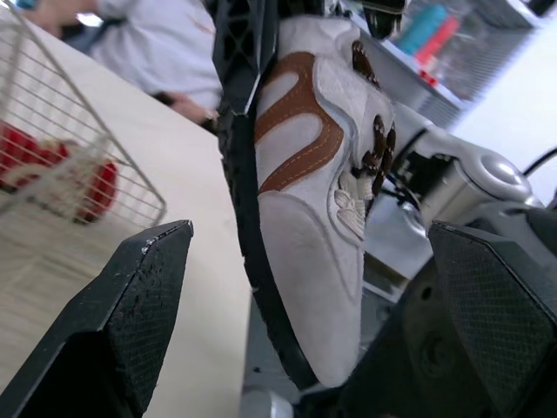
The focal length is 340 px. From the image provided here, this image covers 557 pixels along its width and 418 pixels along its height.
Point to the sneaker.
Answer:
[323,199]

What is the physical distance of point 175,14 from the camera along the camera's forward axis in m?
0.998

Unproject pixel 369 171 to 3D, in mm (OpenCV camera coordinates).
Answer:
(33, -14, 124)

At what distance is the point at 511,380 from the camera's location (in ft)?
0.218

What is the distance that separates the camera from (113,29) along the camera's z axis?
1.015 meters

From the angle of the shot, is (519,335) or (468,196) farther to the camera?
(468,196)

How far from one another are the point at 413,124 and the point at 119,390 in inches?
13.16

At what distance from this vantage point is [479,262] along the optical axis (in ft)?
0.255

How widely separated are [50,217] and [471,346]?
0.378m

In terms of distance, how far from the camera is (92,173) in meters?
0.304

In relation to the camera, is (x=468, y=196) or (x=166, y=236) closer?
(x=166, y=236)

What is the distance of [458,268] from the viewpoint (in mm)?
88

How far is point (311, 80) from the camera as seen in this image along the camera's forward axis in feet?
0.376

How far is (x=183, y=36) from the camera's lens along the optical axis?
1.003 metres

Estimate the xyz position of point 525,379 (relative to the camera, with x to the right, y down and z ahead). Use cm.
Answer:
(4.6, 3.1, 6.3)

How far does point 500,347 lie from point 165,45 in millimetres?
1118

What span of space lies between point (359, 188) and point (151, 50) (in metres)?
1.055

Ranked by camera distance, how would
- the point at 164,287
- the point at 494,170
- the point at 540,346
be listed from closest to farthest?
the point at 540,346
the point at 164,287
the point at 494,170

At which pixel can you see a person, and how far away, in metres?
[165, 44], 0.993 metres
